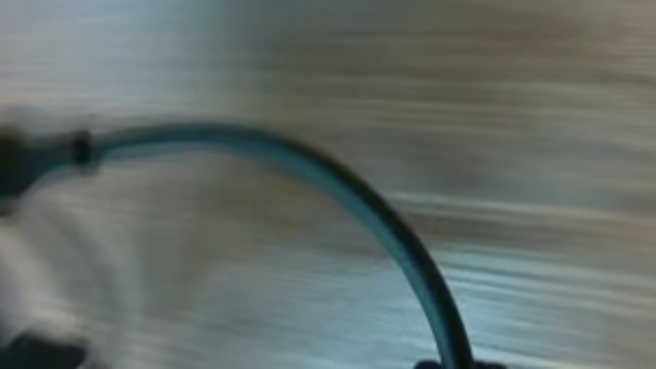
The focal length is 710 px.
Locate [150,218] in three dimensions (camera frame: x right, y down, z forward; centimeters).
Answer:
(-4.5, 0.8, 19.8)

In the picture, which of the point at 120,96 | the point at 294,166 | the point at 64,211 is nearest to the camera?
the point at 294,166

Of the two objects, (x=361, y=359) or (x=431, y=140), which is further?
(x=361, y=359)

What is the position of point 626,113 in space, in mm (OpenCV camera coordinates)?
(55, -13, 122)

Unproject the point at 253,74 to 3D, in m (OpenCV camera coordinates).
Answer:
(-0.016, -0.025, 0.166)

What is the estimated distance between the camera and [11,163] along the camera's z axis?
220mm

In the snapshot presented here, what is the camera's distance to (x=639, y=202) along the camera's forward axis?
0.412ft

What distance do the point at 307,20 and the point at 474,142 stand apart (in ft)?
0.15

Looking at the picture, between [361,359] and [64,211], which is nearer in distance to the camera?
[361,359]

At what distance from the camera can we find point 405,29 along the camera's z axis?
142 mm

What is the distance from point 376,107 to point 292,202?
0.03 meters

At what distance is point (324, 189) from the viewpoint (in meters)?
0.16

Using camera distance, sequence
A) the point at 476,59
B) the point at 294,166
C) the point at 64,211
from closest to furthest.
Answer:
the point at 476,59 → the point at 294,166 → the point at 64,211

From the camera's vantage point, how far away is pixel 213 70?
172 mm

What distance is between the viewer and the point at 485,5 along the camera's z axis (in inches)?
5.14

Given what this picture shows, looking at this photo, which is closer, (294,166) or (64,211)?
(294,166)

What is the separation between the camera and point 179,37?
6.88 inches

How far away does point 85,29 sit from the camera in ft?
0.63

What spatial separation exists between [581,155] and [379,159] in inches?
1.76

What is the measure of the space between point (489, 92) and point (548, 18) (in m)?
0.02

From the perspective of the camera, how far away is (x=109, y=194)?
0.669 ft

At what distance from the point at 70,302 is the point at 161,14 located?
98mm
